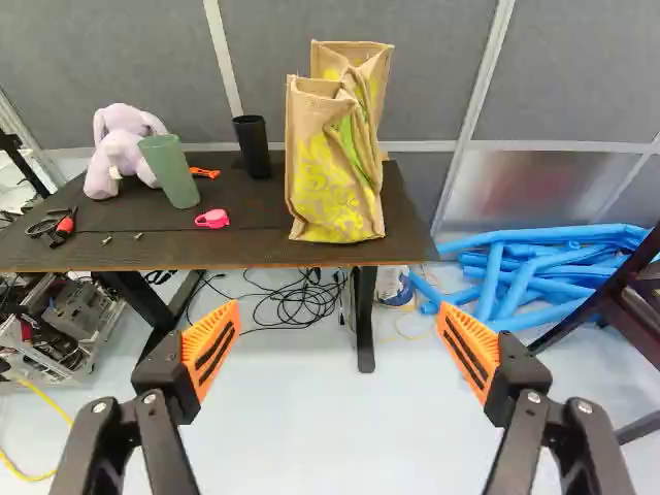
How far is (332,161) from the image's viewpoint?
1.428 ft

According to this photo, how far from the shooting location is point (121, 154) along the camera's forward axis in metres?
0.67

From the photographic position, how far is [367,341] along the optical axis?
1014 mm

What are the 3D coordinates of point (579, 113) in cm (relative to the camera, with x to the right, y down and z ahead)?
(98.5, -58.4, 98.3)

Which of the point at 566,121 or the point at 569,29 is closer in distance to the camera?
the point at 569,29

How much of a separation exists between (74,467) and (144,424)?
0.073 ft

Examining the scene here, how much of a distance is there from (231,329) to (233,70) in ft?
3.33

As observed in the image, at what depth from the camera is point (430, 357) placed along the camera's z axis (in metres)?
1.03

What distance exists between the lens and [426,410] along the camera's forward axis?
2.891 feet

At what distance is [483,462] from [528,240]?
98.4 centimetres

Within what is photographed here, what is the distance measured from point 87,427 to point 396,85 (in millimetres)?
1107

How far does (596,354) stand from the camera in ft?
3.38

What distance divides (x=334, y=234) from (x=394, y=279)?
0.66 metres

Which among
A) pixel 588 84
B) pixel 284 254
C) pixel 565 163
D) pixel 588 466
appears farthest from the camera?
pixel 565 163

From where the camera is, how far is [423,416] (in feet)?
2.85

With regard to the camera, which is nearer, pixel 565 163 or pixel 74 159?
pixel 74 159

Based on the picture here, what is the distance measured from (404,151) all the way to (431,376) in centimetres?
93.2

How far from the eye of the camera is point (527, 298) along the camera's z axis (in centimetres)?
113.6

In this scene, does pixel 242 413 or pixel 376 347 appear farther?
pixel 376 347

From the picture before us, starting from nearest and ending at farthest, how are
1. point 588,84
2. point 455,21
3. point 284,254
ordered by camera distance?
point 284,254
point 455,21
point 588,84

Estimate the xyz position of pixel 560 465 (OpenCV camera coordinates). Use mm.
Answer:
(93, 88, 99)

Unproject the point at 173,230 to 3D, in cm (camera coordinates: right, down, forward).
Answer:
(-39.3, -6.3, 59.4)

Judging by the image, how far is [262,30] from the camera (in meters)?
0.78
